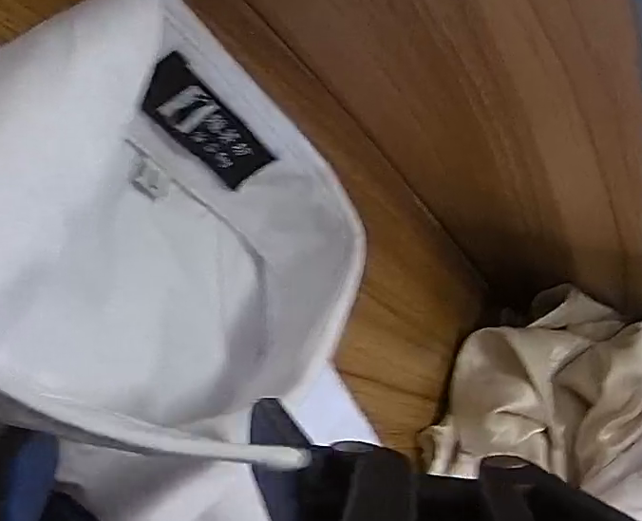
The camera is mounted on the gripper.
how far away is the surface at column 370, row 321 from the camera in this shot
Give it in inches.
approximately 13.4 inches
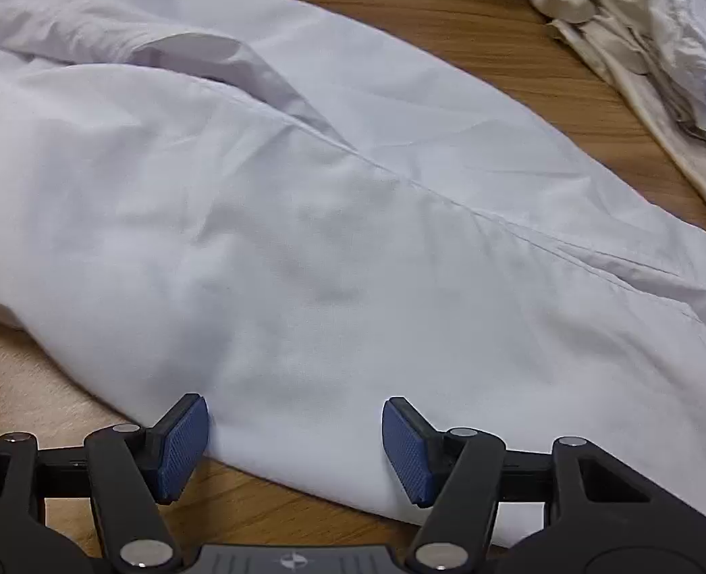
how far away is the surface at column 183, row 237 from the camera in this shot
Give it in inches.
approximately 6.6 inches
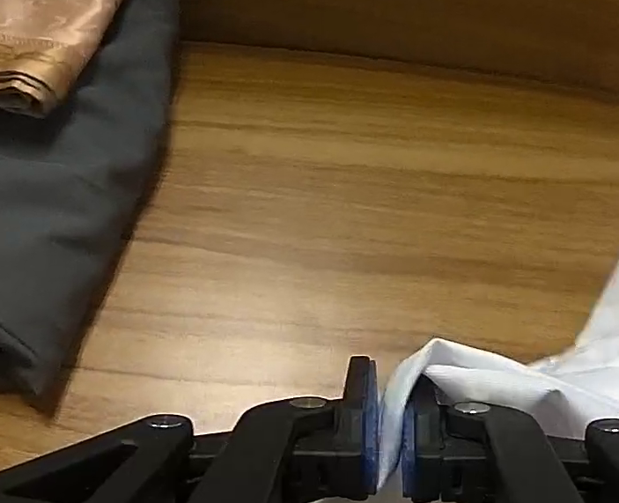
how far away is the surface at column 232, row 105 from the camera in this shot
Give it in inches.
approximately 17.0 inches
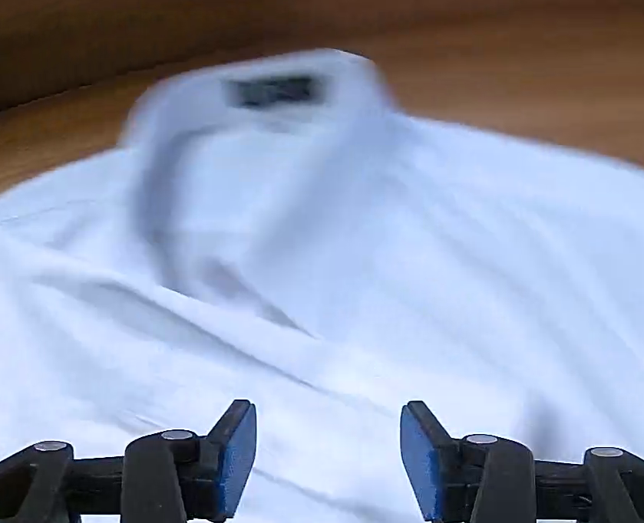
how far away is the surface at column 588, row 503 from the camera in this shot
Give it in inches.
approximately 3.0 inches
